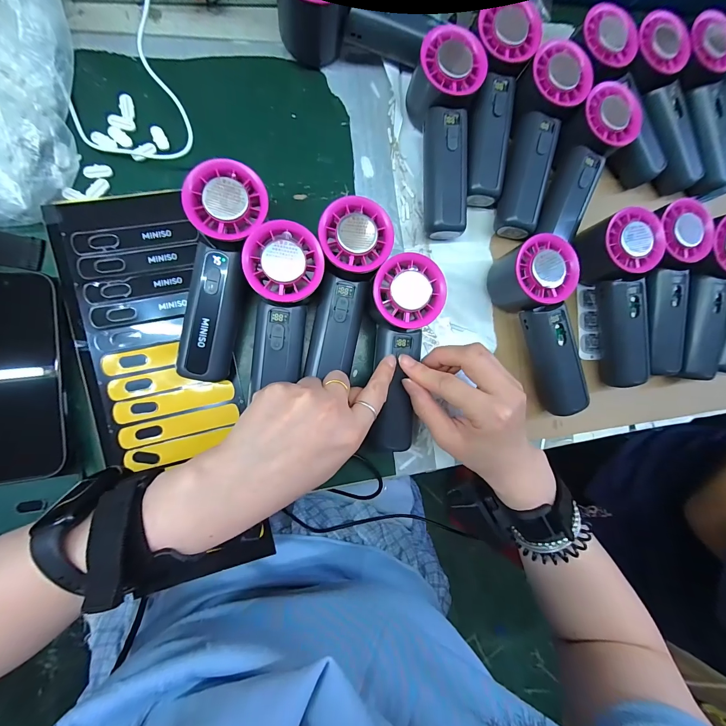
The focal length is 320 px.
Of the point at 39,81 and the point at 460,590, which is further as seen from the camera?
the point at 460,590

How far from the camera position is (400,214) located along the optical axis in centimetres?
30.4

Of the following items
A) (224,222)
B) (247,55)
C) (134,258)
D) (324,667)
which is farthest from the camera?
(247,55)

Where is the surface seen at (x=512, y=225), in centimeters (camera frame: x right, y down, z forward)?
(13.8, -12.7, 29.6)

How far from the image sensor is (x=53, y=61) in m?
0.239

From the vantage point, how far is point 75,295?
0.818 ft

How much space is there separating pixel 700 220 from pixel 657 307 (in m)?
0.081

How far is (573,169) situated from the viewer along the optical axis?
292mm

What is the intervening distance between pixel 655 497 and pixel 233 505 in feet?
1.822

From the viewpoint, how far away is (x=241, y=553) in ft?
0.838

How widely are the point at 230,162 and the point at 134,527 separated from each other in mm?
236

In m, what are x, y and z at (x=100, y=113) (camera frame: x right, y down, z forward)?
(-0.216, -0.206, 0.265)

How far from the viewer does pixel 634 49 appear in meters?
0.296

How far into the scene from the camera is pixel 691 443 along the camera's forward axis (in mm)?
482

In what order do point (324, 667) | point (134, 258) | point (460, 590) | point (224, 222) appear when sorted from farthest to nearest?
point (460, 590) → point (134, 258) → point (224, 222) → point (324, 667)

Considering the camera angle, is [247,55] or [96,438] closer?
[96,438]

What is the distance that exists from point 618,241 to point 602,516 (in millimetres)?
425

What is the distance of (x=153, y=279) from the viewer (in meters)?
0.263

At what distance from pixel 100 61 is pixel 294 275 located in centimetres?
25.6

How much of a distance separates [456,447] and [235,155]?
30.5 cm

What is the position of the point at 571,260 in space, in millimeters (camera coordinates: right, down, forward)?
(175, -86, 268)

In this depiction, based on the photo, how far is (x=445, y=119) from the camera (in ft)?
0.894

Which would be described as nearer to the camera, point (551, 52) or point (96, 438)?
point (96, 438)
